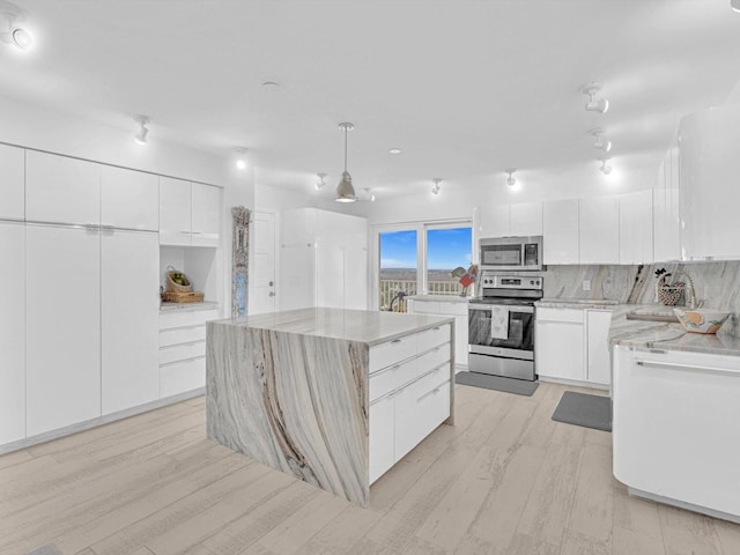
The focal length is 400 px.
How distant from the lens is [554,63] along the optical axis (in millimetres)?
2299

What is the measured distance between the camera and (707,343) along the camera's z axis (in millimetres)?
2156

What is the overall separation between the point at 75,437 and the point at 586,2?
14.1 ft

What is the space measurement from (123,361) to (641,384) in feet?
12.7

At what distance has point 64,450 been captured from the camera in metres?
2.92

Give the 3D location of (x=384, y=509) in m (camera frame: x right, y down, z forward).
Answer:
(0.08, 1.26, 2.19)

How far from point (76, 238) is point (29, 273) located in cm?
41

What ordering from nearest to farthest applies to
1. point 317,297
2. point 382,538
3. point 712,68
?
point 382,538 → point 712,68 → point 317,297

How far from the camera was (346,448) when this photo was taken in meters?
2.27

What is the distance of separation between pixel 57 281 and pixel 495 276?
15.2 ft

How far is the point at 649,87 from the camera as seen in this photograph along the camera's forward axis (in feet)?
8.52

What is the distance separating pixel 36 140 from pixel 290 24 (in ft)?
7.61

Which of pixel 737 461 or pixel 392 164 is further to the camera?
pixel 392 164

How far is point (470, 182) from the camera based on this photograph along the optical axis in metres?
5.38

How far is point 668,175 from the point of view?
118 inches

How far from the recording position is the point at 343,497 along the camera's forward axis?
230 cm

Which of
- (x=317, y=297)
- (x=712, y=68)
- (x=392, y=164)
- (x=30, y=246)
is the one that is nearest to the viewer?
(x=712, y=68)

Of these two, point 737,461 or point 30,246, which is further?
point 30,246

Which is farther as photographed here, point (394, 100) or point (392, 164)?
point (392, 164)

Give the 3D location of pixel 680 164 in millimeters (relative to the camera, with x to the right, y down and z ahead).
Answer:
(1773, -644, 2293)

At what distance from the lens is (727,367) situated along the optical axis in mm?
1980

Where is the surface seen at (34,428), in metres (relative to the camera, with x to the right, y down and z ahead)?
(-2.50, 1.12, 2.98)

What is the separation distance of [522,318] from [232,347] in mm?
3282
